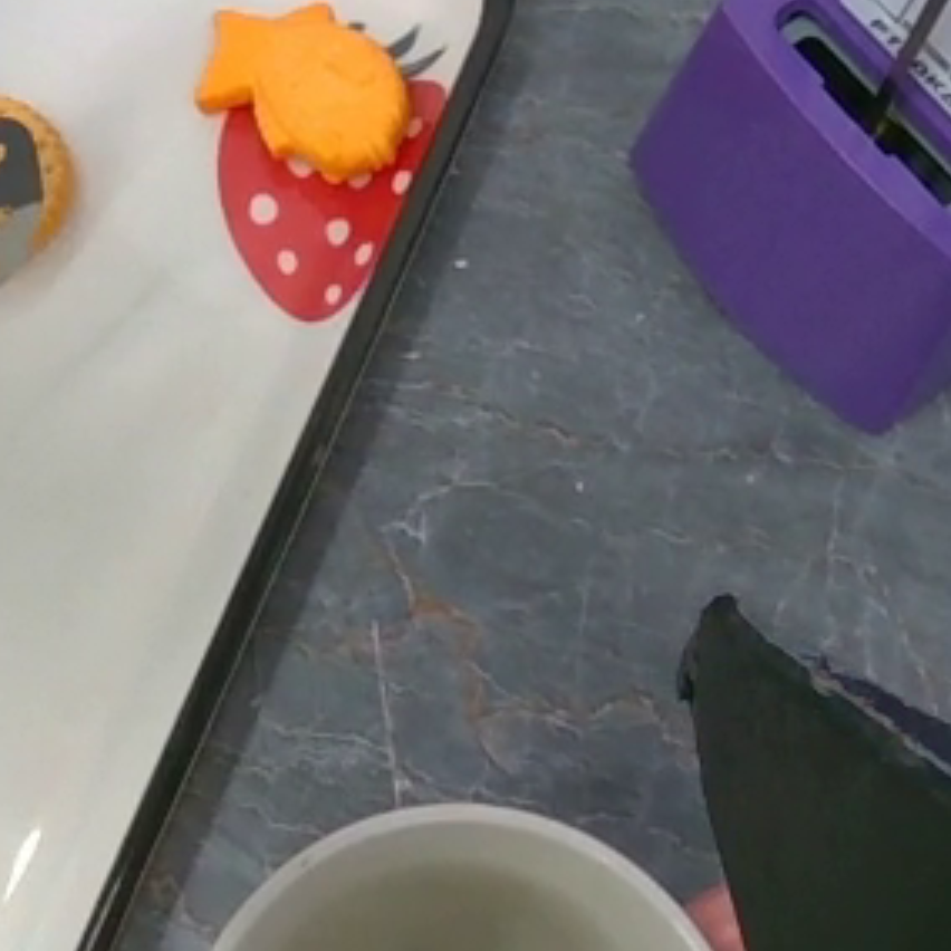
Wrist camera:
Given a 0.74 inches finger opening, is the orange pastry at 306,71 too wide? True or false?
true

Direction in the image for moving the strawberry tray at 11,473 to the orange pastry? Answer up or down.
up

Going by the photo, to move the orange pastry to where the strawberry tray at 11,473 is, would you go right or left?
left

